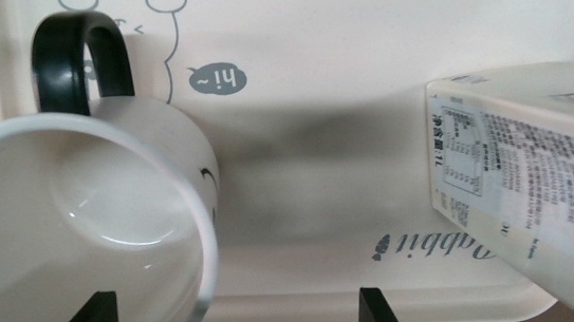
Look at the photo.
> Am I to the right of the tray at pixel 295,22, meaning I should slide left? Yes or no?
No
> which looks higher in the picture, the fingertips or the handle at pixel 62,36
In the picture, the handle at pixel 62,36 appears higher than the fingertips.
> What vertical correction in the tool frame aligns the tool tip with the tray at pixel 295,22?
It's 11.8 centimeters up in the gripper's frame.
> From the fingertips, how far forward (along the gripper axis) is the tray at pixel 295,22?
Something like 4.5 centimeters.
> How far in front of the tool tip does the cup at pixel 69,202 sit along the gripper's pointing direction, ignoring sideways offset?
4.7 centimeters ahead.
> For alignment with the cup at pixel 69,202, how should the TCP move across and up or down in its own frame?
Shift 9.1 centimeters left and 2.8 centimeters up.
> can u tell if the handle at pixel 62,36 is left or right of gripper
Hmm, left.
